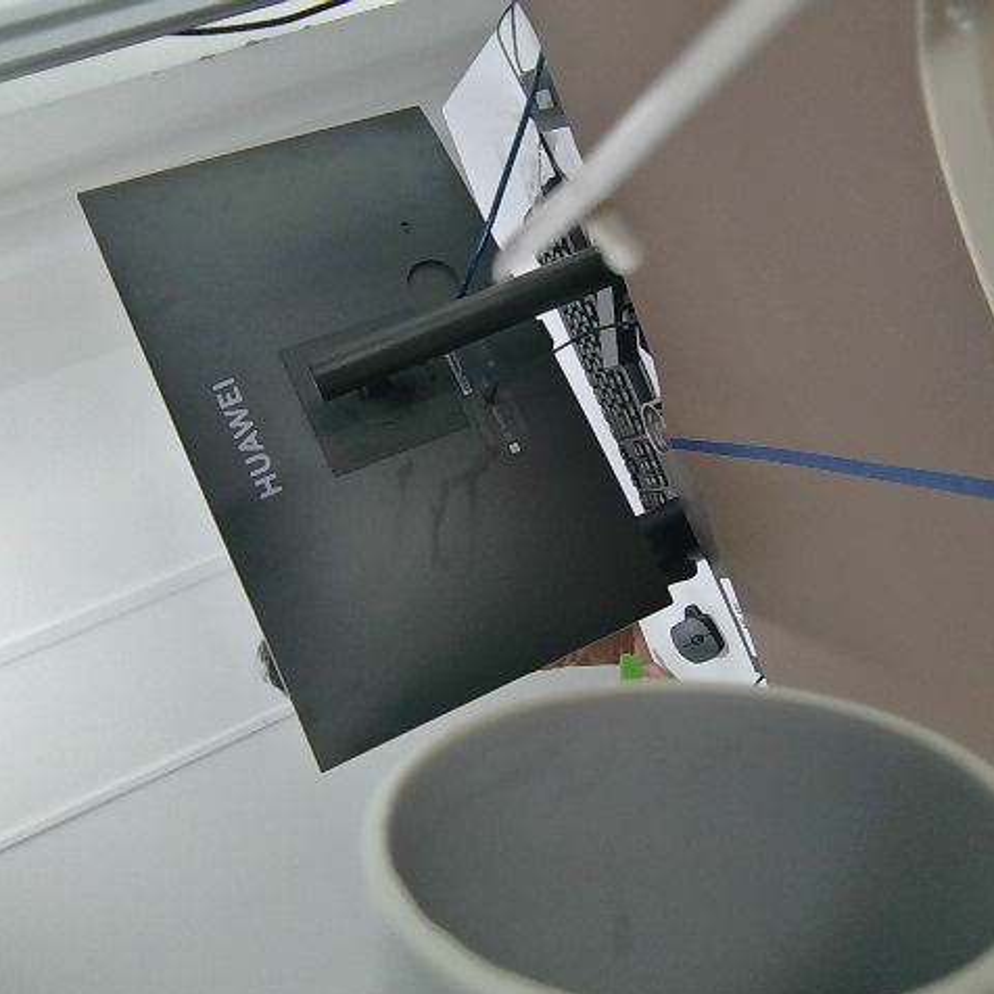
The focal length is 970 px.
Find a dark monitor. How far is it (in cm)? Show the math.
Location: (435, 537)
Edges: (267, 147), (496, 685)
Span in pixels = √((496 - 267)² + (685 - 147)²) = 585 px
Real span ≈ 52.6 cm
Distance = focal length · real span / span in pixels = 970 · 52.6 / 585 = 87.2 cm
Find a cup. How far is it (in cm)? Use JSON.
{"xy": [704, 844], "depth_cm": 15.6}
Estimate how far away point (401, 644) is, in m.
0.767
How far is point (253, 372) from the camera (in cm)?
80.2
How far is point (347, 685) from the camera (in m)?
0.752
